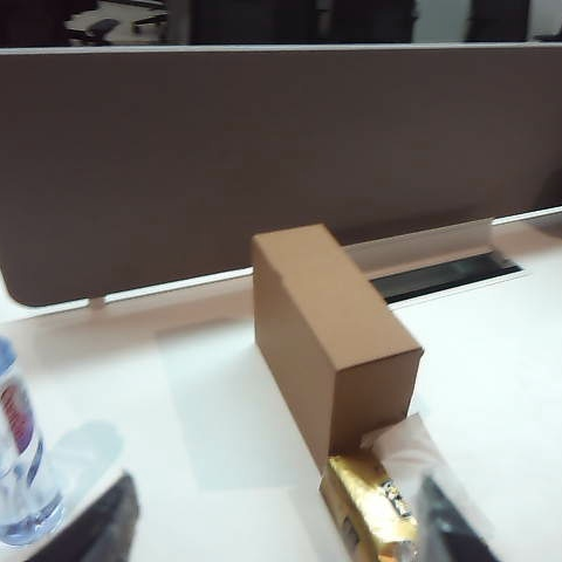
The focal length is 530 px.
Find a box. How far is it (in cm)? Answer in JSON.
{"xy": [342, 357], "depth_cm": 47.4}
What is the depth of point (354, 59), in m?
0.707
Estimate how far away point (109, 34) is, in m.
2.621
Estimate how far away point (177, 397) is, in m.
0.641
